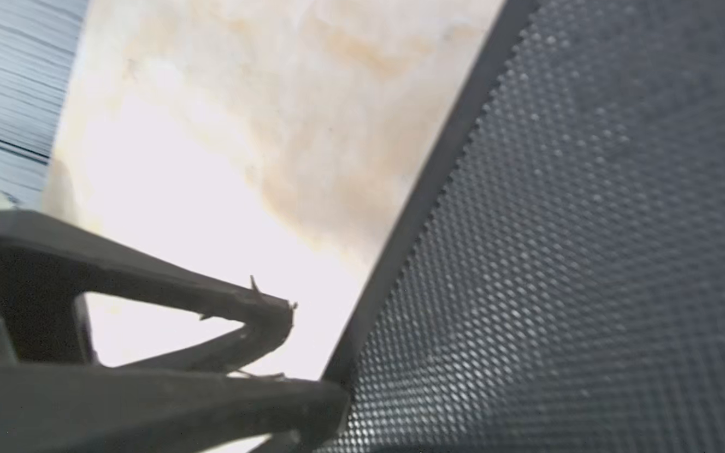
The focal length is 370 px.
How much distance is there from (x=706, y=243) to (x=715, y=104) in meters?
0.023

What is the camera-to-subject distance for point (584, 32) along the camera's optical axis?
79 mm

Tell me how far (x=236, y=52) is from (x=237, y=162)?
0.061 m

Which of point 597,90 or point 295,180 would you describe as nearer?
point 597,90

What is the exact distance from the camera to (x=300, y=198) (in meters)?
0.191

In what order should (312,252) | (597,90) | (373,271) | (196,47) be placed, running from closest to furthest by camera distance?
(597,90) → (373,271) → (312,252) → (196,47)

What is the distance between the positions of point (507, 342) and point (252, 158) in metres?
0.174

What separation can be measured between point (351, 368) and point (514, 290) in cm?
4.8

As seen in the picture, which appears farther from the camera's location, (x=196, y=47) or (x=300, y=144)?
(x=196, y=47)

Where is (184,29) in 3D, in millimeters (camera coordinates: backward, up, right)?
(-257, 120, -118)

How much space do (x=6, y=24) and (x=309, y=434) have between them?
0.466m

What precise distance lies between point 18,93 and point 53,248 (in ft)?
1.347

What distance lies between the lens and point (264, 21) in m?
0.217

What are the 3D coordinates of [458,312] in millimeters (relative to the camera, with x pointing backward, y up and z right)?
(-85, -19, 22)

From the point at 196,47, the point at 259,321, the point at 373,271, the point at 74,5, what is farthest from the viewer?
the point at 74,5

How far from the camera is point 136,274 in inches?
3.76

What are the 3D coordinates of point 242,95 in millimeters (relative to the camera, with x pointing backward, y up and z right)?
(-222, 69, -70)

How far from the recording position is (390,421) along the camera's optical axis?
9.0cm

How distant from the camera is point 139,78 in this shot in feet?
0.935

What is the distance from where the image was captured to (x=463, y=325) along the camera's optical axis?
84 millimetres

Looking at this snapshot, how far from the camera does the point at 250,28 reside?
222 mm

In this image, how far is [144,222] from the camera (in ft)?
0.877

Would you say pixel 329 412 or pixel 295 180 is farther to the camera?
pixel 295 180
